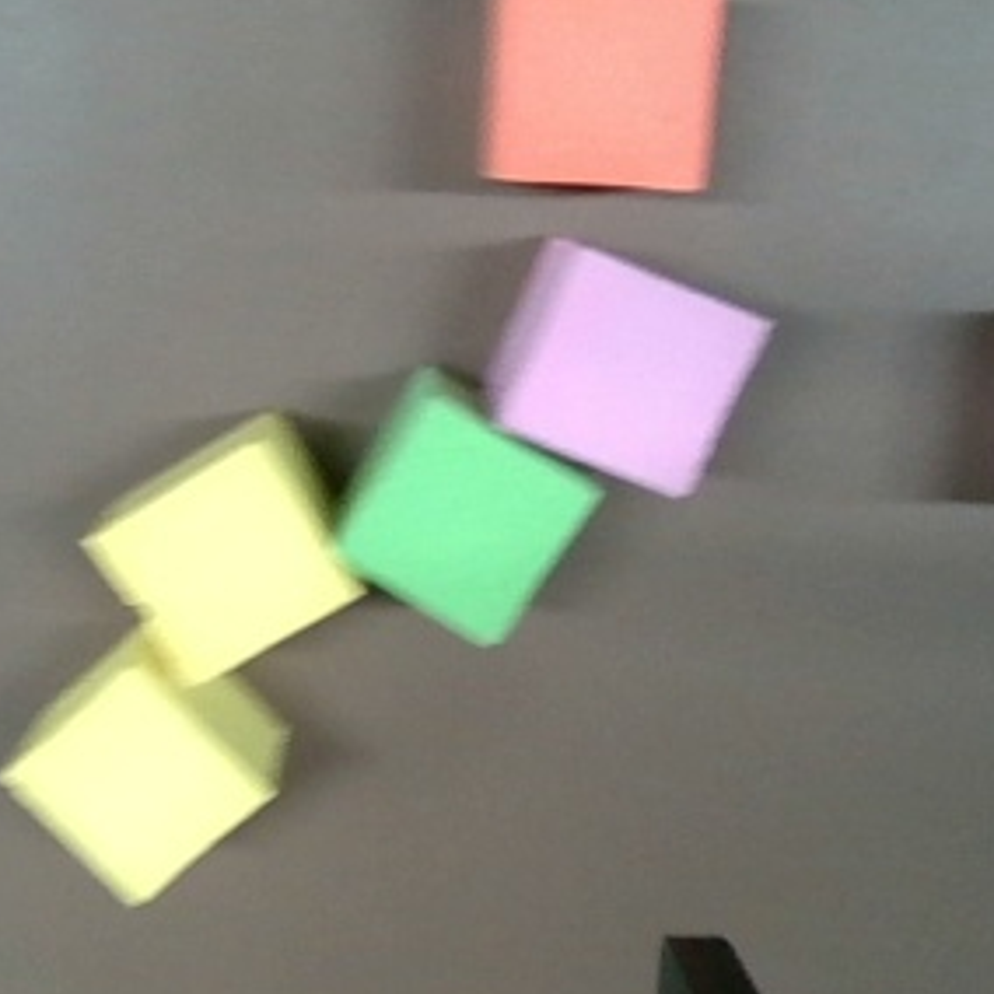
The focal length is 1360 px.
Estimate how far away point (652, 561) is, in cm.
48.4
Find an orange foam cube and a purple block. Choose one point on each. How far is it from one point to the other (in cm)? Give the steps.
Orange foam cube: pixel (603, 47), depth ~ 38.8 cm
Purple block: pixel (621, 369), depth ~ 40.8 cm
Offset across the image ~ 9.1 cm
Depth offset = 40.8 - 38.8 = 2.0 cm
Straight-line distance = sqrt(offset across the image**2 + depth offset**2) = sqrt(9.1**2 + 2.0**2) = 9.3 cm
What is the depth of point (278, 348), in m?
0.471
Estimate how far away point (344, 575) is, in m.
0.428
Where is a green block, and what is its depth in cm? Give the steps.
Position in the image: (463, 512)
Edges: (397, 596), (506, 438)
Size in pixels = sqrt((506 - 397)**2 + (596 - 438)**2) = 192 px
Real size ~ 6.0 cm
Depth = focal length * real size / size in pixels = 1360 * 6.0 / 192 = 42.5 cm
